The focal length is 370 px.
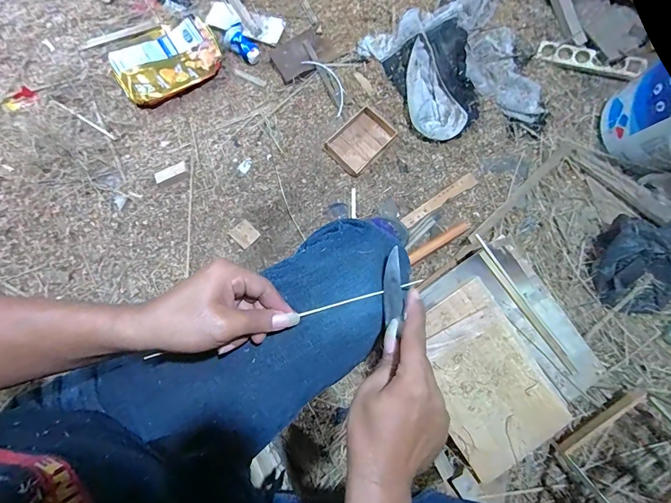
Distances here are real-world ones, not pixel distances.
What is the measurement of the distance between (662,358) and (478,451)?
1.837 feet

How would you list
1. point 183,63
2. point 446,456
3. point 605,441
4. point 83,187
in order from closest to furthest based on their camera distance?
point 446,456, point 605,441, point 83,187, point 183,63

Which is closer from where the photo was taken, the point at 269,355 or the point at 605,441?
the point at 269,355

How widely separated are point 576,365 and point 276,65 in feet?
3.261

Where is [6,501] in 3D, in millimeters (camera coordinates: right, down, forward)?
(-206, 156, 230)

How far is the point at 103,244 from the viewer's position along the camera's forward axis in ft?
2.889

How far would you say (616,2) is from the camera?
104.4cm

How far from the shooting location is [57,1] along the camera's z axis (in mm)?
1081

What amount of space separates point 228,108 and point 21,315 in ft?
2.683

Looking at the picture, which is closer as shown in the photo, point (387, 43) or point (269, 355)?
point (269, 355)

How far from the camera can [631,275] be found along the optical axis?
843 millimetres

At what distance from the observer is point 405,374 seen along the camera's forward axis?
1.000ft

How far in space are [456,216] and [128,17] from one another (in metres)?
1.073

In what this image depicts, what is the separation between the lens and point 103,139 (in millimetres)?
949

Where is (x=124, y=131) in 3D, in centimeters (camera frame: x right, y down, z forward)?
(-55.7, -31.8, 97.0)

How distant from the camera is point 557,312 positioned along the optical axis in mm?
680

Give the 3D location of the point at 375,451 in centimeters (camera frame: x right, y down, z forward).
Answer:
(3.2, 15.9, 29.2)

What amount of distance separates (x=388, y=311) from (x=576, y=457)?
760 millimetres

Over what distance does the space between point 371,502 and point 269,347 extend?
0.516 ft

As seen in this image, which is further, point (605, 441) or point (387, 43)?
point (387, 43)

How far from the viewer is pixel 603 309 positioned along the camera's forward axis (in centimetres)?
86.8

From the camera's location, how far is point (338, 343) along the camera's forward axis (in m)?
0.368

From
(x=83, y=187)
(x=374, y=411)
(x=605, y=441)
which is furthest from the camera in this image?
(x=83, y=187)
